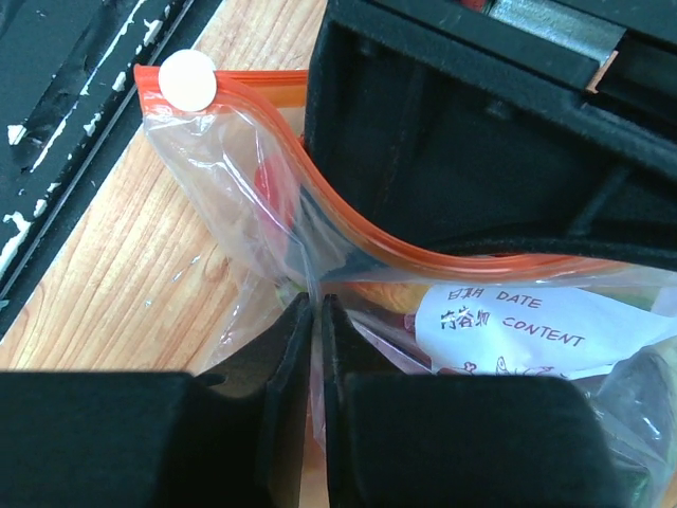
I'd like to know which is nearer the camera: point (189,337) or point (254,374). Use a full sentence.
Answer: Checking point (189,337) against point (254,374), the one with less depth is point (254,374).
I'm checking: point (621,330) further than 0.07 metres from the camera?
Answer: Yes
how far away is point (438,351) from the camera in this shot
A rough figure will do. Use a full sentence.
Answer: From the viewpoint of this photo, point (438,351) is 0.14 metres away.
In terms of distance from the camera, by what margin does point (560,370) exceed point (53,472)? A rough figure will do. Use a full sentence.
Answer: Measured from the camera, point (560,370) sits behind point (53,472) by 0.12 metres.
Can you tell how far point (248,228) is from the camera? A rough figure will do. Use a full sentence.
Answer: Measured from the camera, point (248,228) is 0.17 metres away.
